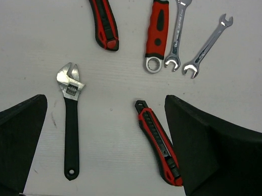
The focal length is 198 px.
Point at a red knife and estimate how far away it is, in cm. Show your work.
Location: (158, 140)
Endpoints: (140, 100), (177, 185)
Apparent size = sqrt((177 - 140)**2 + (185 - 100)**2) = 93 px
True size ~ 15.2 cm
Depth = focal length * true size / apparent size = 198 * 15.2 / 93 = 32.4 cm
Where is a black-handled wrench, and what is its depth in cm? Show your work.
Location: (71, 125)
Endpoints: (69, 62), (78, 174)
Apparent size = sqrt((78 - 69)**2 + (174 - 62)**2) = 112 px
True size ~ 18.3 cm
Depth = focal length * true size / apparent size = 198 * 18.3 / 112 = 32.4 cm
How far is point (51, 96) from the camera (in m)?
0.33
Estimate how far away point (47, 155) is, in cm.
32.0
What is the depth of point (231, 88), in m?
0.36
